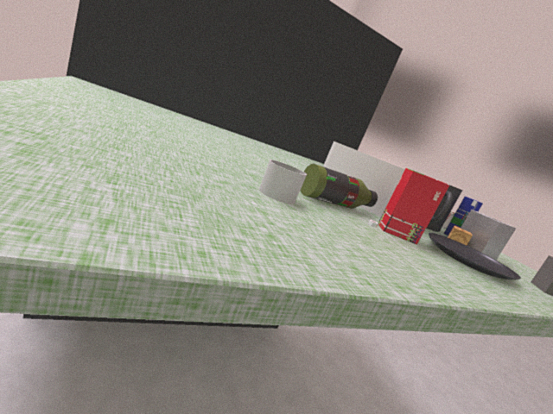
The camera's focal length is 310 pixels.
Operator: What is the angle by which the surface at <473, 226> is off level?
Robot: 90°.
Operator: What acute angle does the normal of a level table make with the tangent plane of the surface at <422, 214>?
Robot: 0°.
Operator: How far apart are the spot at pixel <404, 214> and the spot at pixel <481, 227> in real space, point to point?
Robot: 25cm.
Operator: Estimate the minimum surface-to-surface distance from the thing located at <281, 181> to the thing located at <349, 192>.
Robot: 5cm.
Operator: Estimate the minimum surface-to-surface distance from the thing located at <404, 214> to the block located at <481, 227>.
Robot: 19cm.
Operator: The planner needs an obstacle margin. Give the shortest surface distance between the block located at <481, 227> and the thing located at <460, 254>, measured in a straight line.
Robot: 5cm.
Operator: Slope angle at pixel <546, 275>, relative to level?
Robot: 90°.
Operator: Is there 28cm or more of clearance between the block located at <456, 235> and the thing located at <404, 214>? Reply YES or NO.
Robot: NO.
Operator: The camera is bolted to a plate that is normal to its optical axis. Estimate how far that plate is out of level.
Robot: 75°.
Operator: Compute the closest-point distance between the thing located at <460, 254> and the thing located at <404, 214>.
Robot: 3cm.
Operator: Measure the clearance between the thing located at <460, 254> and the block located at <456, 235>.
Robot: 3cm.
